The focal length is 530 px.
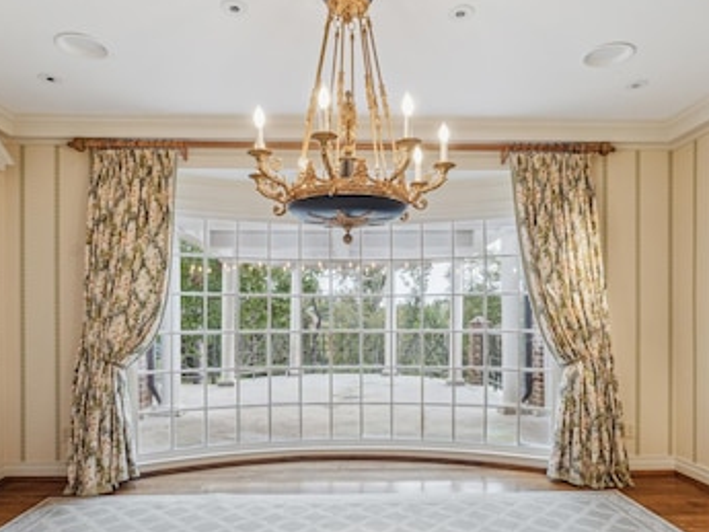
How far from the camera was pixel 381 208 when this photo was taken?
207cm

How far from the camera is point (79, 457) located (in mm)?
3794

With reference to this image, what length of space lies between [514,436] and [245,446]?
243 cm

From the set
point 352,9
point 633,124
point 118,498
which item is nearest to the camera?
point 352,9

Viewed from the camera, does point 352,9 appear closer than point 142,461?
Yes

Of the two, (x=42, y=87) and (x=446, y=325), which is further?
(x=446, y=325)

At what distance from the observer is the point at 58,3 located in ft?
9.07

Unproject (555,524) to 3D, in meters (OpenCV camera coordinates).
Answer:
(1.26, 1.63, 3.16)

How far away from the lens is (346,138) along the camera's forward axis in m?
2.15

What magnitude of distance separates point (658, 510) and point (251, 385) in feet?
10.9

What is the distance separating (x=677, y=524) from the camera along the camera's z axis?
3.17 meters

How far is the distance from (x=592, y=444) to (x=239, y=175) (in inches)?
146

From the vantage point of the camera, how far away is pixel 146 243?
4174 mm

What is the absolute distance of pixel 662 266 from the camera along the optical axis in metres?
4.45

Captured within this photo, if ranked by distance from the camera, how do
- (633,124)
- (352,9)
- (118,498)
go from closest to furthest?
(352,9), (118,498), (633,124)

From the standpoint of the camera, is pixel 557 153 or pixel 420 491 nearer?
pixel 420 491

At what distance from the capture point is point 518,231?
4.39 m

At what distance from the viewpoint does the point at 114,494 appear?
3.75 metres

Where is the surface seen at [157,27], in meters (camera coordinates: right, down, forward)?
(-1.07, -1.27, 2.98)

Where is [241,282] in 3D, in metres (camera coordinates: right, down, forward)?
(-1.05, 0.18, 4.90)

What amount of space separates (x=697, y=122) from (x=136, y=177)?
14.1ft

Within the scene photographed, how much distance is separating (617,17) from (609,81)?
2.63 ft

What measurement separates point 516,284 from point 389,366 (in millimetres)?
1382
